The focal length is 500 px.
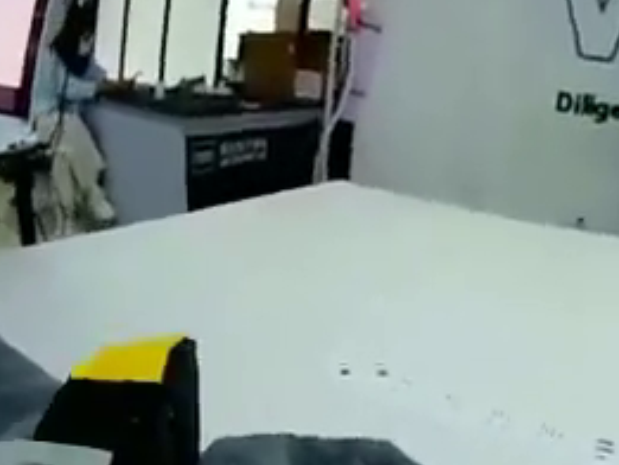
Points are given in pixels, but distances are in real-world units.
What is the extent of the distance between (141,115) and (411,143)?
57.29 inches

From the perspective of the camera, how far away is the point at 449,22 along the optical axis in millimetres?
2415

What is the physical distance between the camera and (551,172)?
2364mm

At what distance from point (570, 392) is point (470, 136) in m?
2.314

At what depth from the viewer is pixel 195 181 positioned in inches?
89.90

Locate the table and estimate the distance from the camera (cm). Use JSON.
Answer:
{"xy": [456, 314], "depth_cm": 55.8}

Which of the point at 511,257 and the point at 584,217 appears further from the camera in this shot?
the point at 584,217

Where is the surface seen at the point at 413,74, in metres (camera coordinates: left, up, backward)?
(-0.555, 0.854, -2.584)

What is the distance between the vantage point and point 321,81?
3053mm

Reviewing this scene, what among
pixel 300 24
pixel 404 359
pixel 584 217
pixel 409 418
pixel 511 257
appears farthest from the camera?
pixel 300 24

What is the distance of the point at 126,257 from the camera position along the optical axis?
67.0 centimetres

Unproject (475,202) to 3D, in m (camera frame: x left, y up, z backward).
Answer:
(-0.894, 0.151, -2.611)

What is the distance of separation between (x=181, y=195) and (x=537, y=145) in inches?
70.70

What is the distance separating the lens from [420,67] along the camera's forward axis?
8.382 feet

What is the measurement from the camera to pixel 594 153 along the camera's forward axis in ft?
7.219

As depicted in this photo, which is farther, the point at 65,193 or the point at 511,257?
the point at 65,193

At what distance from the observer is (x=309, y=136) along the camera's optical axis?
2.812m

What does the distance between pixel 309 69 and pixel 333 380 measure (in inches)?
114.35
